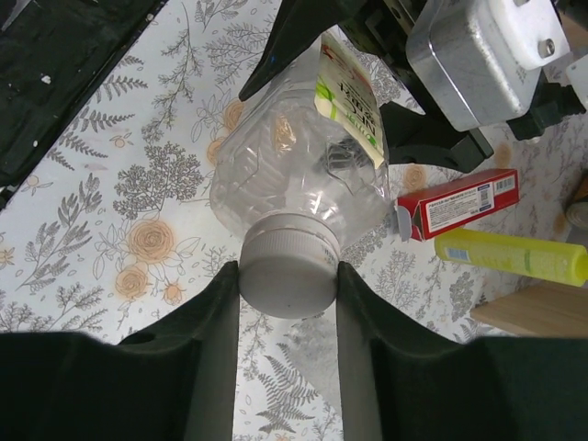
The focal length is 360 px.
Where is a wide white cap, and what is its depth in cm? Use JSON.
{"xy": [290, 252], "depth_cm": 13.2}
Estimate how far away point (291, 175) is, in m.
0.145
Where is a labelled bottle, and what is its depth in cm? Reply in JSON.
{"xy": [299, 190], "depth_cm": 14.4}
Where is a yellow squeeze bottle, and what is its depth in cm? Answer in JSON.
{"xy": [558, 262], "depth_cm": 35.7}
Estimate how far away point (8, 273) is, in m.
0.286
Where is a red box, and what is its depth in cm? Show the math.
Position in the image: (429, 211)
Endpoints: (452, 181), (465, 224)
Size in pixels = sqrt((465 - 452)**2 + (224 - 181)**2) = 45 px
Real size ~ 5.8 cm
Distance = focal length * real size / size in pixels = 360 * 5.8 / 45 = 46.4 cm
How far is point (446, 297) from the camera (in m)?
0.516
